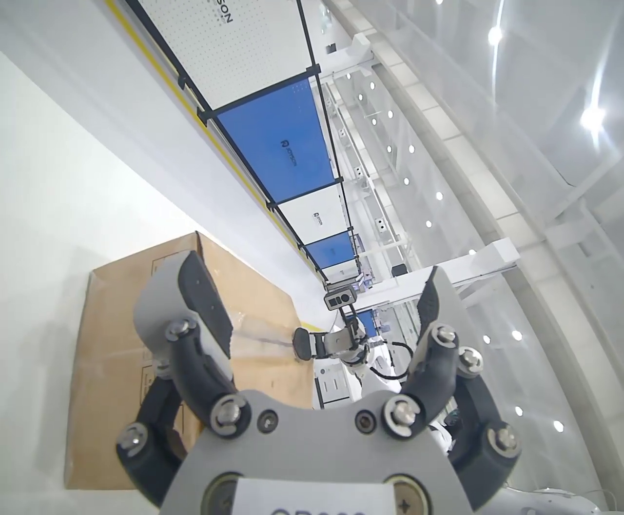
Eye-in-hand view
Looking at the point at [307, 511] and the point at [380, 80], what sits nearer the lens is the point at [307, 511].
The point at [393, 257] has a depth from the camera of 20.9 feet.
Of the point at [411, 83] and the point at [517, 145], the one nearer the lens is the point at [517, 145].
